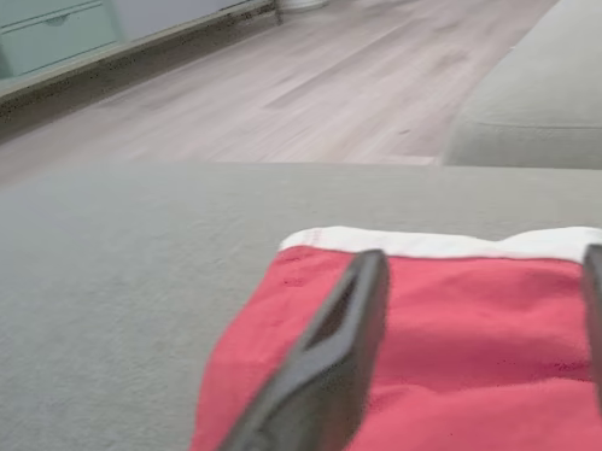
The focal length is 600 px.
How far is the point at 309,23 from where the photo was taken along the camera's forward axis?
3226mm

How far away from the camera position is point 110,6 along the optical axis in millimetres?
2479

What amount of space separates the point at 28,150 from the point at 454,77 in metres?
1.362

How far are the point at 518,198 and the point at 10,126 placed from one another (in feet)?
8.072

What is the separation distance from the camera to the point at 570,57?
25.45 inches

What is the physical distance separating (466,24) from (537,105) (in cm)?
218.4

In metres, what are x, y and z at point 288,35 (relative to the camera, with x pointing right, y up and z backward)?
(-0.051, 0.926, -3.017)

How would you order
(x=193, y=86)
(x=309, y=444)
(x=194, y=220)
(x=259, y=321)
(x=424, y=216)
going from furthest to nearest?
1. (x=193, y=86)
2. (x=194, y=220)
3. (x=424, y=216)
4. (x=259, y=321)
5. (x=309, y=444)

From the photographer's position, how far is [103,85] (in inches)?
110.34

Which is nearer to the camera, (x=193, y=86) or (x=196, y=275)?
(x=196, y=275)

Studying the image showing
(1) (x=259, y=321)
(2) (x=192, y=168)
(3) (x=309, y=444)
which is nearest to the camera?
(3) (x=309, y=444)

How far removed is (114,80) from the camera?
2.854 meters

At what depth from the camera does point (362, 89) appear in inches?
78.21

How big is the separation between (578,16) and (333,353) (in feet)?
2.942

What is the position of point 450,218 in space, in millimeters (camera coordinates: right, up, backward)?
(88, 4, -350)

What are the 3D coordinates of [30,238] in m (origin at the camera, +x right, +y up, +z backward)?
(-0.187, -0.009, -0.496)

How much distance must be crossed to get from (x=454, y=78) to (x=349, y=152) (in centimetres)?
58.3

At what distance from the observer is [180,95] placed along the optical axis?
2.400m

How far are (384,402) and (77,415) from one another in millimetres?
158

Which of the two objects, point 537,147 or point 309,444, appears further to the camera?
point 537,147

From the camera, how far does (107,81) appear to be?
113.16 inches

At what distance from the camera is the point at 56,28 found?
7.602 ft

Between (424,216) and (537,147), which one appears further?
(537,147)
